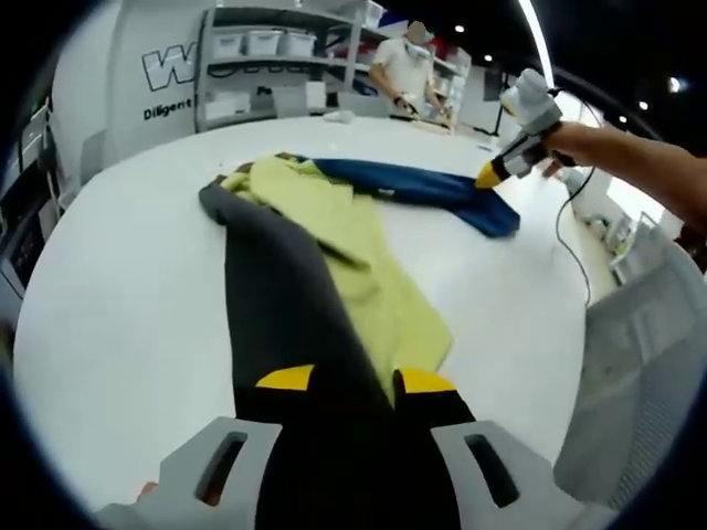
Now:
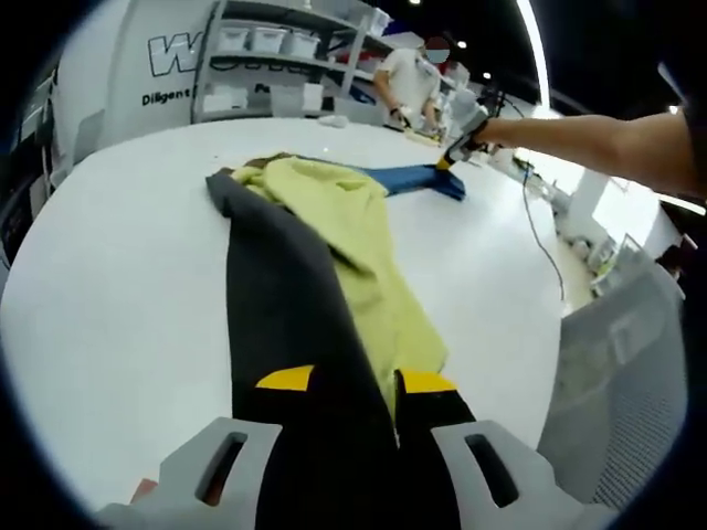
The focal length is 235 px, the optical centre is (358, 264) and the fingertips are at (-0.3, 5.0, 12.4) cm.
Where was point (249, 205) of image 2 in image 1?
[237, 212]
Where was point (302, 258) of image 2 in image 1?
[292, 258]
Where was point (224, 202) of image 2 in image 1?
[216, 211]
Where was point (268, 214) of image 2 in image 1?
[256, 218]
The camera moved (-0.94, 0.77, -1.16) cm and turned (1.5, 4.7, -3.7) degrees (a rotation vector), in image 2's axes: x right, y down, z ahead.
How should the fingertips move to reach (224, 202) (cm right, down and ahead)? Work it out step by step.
In image 1: (216, 211)
Lens distortion: too large to triangulate
Depth by eye ≈ 22.0 cm
Right of the camera ≈ -14.6 cm
Down from the camera ≈ -6.7 cm
Offset = (right, down, depth) - fingertips = (-14.6, -6.7, 22.0) - (-0.3, 5.0, 12.4) = (-14.3, -11.7, 9.6) cm
Would the fingertips close on that exact spot? no
